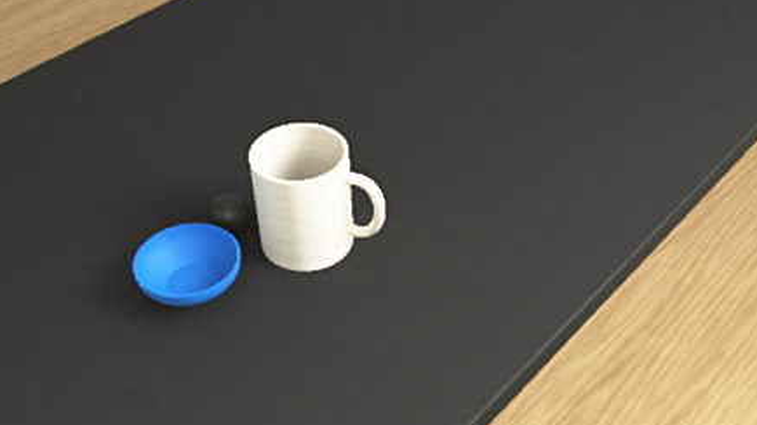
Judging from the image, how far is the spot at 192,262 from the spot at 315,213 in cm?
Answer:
13.8
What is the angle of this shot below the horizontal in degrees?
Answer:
41
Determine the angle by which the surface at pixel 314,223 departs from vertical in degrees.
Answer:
0
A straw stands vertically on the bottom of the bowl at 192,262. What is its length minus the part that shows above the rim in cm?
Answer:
3.0
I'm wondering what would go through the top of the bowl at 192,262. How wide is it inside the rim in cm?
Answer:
9.3
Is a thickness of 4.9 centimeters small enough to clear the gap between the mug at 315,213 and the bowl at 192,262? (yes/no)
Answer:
no
